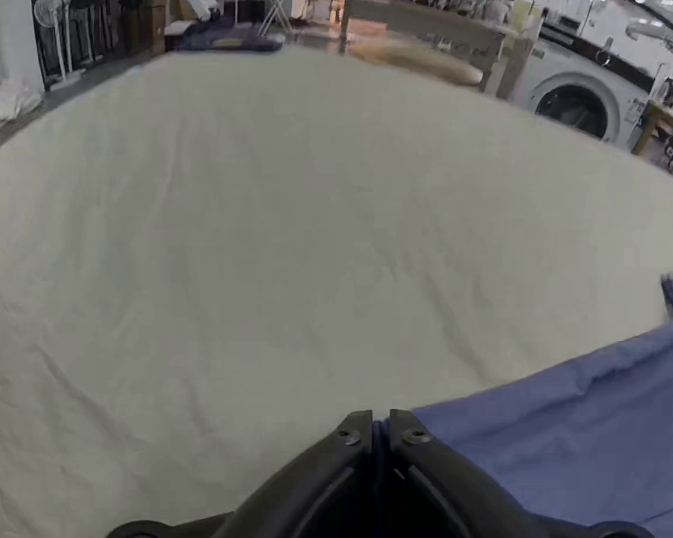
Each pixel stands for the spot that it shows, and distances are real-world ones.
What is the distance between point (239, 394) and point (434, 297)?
0.181 metres

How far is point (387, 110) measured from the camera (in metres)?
0.553

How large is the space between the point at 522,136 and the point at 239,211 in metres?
0.598

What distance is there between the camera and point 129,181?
13.47 inches

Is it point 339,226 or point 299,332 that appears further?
point 339,226

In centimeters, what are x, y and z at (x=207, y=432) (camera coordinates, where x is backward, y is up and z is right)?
(-19.6, -10.8, -8.9)

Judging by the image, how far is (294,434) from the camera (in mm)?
203

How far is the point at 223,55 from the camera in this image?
704 mm

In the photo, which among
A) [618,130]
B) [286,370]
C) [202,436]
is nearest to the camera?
[202,436]

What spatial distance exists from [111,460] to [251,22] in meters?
5.638

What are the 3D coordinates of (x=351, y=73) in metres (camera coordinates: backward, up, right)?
(-0.703, 0.465, 0.025)

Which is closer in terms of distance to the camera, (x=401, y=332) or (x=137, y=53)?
(x=401, y=332)

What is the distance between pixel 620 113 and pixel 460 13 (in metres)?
0.848

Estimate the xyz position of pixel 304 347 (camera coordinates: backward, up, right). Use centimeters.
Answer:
(-24.4, -5.8, -2.5)

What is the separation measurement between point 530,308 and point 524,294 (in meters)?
0.018

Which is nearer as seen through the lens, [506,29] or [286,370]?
[286,370]

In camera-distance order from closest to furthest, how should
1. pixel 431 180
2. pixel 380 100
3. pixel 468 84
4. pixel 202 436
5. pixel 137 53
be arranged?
pixel 202 436, pixel 431 180, pixel 380 100, pixel 468 84, pixel 137 53

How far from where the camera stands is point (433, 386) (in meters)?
0.232

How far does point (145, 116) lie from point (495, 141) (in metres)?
0.614

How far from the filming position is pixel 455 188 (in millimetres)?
404

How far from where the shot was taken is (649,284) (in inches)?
12.79

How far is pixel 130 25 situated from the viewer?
293.4 cm

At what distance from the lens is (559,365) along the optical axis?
236 millimetres
